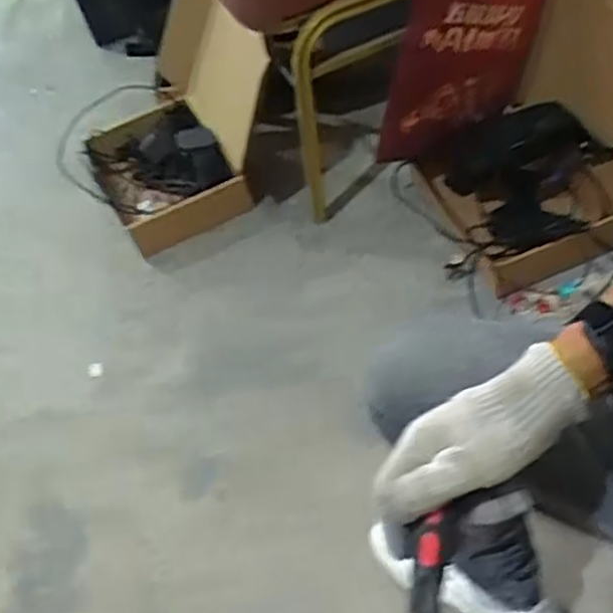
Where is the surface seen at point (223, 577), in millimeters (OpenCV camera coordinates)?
(-120, 393, 1020)

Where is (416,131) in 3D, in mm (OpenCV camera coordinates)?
(198, -311, 1297)

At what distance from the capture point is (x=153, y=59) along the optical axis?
142.6cm

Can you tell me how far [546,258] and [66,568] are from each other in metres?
0.896

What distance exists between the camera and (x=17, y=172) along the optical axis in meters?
1.508

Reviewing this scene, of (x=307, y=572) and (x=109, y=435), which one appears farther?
(x=109, y=435)

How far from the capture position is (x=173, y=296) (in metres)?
1.340

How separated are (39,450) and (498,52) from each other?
1.028 metres

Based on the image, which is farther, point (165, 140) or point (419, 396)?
point (165, 140)

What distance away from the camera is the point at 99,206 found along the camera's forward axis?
134.7cm

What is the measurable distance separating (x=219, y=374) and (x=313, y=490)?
0.291 m

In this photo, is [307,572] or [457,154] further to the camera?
[457,154]

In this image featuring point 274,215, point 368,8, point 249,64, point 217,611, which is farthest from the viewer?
point 274,215

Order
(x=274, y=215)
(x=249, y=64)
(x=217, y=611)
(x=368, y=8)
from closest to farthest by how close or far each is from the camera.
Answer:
1. (x=217, y=611)
2. (x=368, y=8)
3. (x=249, y=64)
4. (x=274, y=215)

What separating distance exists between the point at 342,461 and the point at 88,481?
430 millimetres

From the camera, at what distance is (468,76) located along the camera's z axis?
125.4cm

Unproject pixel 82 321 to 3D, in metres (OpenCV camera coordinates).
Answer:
(-0.401, 0.029, 1.324)

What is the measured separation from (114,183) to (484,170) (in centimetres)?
70.8

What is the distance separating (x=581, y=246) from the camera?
1.169 m

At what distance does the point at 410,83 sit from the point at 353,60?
111mm

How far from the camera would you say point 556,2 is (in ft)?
4.091

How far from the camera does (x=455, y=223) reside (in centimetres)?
136.9

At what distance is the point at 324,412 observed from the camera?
46.47 inches
